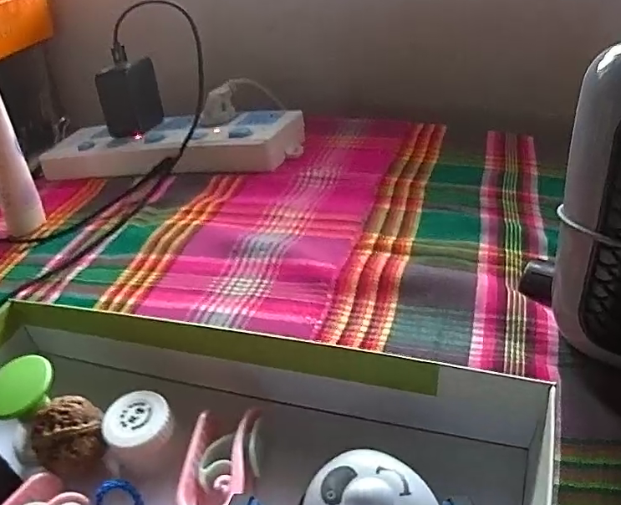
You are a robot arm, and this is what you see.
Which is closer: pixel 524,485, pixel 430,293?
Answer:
Pixel 524,485.
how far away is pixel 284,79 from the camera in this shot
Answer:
About 52.2 centimeters.
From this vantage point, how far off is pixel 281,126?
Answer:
About 39.7 centimeters.
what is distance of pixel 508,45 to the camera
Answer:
About 43.4 centimeters.
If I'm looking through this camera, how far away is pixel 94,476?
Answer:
About 16.9 centimeters.
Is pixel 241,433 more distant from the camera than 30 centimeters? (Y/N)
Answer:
N.
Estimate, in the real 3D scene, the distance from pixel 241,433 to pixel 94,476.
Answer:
About 6.5 centimeters.
